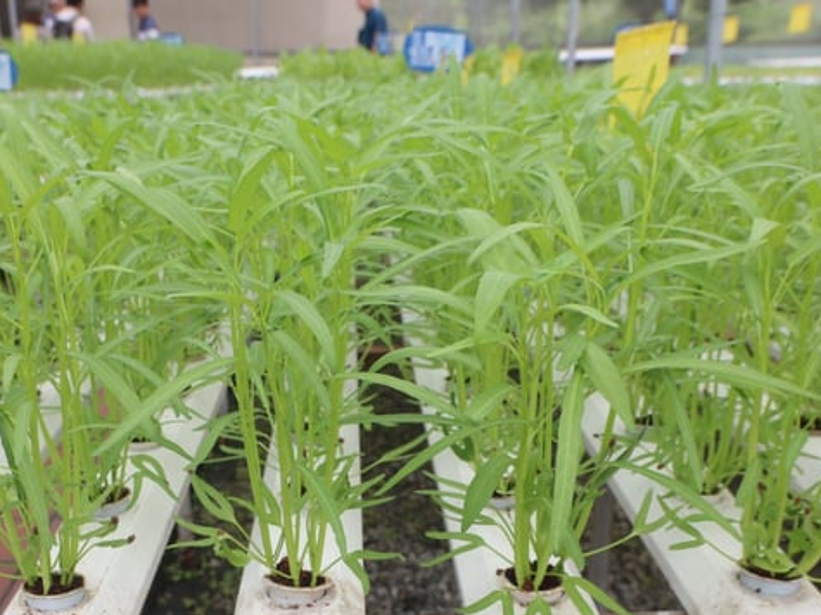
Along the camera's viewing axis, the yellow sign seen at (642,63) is 277 centimeters out.
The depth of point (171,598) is 295 centimeters.
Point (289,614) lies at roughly 173 centimeters from the camera.
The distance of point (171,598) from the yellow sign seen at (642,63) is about 163 centimeters.
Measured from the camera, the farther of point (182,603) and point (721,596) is point (182,603).
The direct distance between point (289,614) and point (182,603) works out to 125 centimeters.
